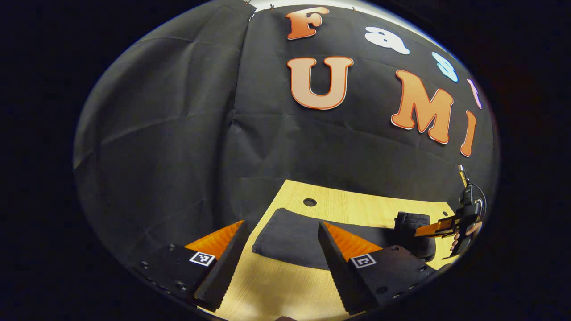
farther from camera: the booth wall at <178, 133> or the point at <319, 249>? booth wall at <178, 133>
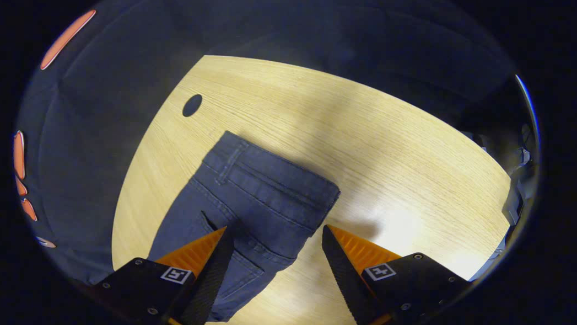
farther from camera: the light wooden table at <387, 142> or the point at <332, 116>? point at <332, 116>
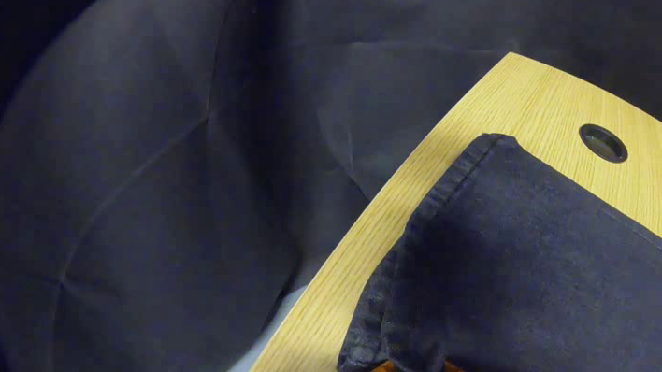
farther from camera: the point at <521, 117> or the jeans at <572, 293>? point at <521, 117>
